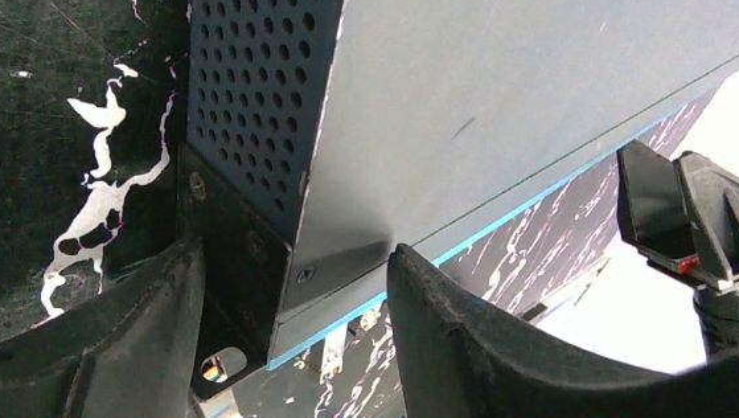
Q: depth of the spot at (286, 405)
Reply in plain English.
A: The depth of the spot at (286, 405) is 297 millimetres.
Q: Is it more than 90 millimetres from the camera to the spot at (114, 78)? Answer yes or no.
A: Yes
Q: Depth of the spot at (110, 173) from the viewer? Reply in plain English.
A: The spot at (110, 173) has a depth from the camera of 126 millimetres.
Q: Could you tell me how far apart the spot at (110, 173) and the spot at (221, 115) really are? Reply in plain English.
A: distance from the spot at (110, 173) to the spot at (221, 115) is roughly 32 millimetres
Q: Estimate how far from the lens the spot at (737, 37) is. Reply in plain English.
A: As far as I can tell, the spot at (737, 37) is 319 millimetres from the camera.
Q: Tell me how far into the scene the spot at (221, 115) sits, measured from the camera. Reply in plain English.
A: The z-distance from the camera to the spot at (221, 115) is 118 millimetres.
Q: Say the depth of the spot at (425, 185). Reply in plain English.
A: As far as I can tell, the spot at (425, 185) is 145 millimetres from the camera.
